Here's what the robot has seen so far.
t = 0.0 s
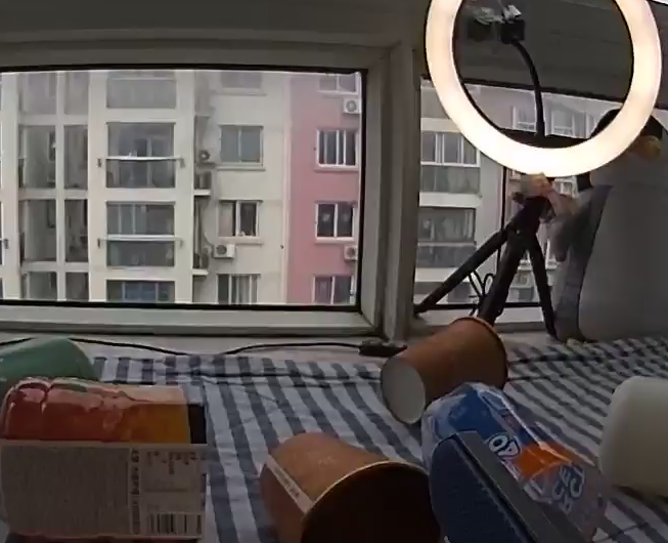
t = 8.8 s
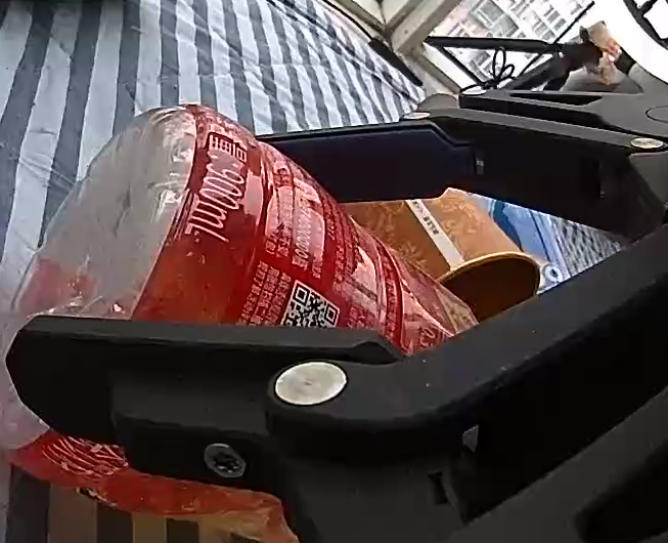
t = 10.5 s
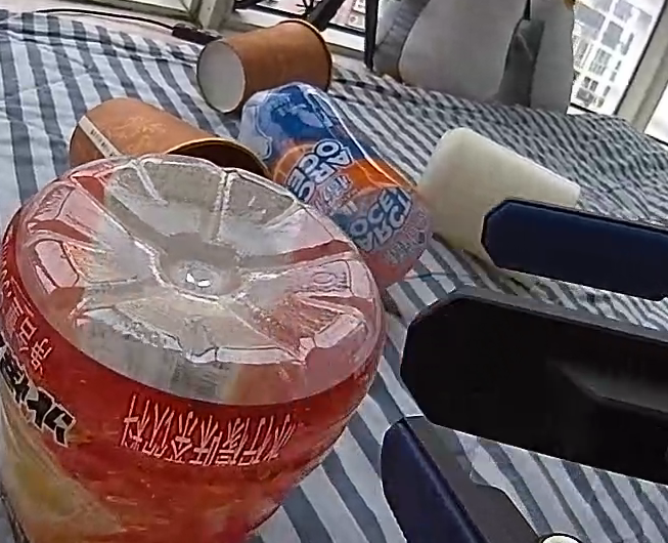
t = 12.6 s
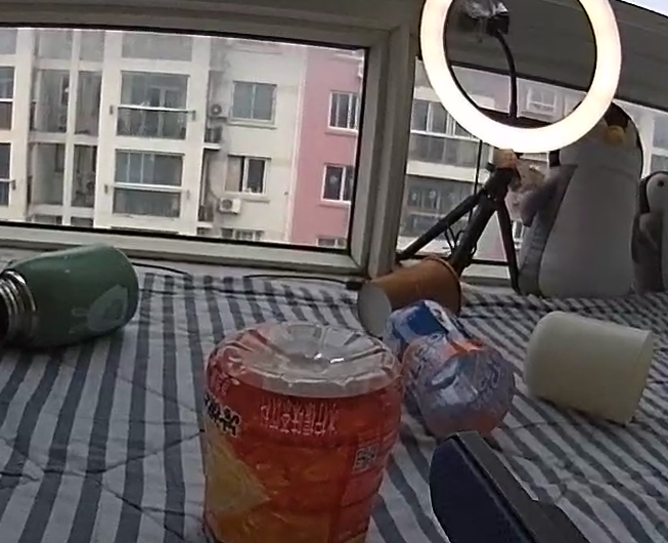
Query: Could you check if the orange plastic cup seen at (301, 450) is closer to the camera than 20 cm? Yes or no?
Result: no
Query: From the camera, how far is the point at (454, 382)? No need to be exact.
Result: Estimated at 40 cm.
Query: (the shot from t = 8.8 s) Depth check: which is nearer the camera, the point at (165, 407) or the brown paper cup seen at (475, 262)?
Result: The point at (165, 407) is closest.
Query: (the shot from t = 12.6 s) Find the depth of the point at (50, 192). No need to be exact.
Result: It's 82 cm away.
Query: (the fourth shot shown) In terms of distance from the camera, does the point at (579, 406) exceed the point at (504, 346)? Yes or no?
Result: no
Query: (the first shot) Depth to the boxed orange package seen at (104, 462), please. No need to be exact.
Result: Roughly 26 cm.
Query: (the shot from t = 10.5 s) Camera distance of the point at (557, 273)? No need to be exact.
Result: Somewhere near 16 cm.
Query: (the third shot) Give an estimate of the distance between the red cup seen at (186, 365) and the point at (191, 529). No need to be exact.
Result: Around 5 cm.
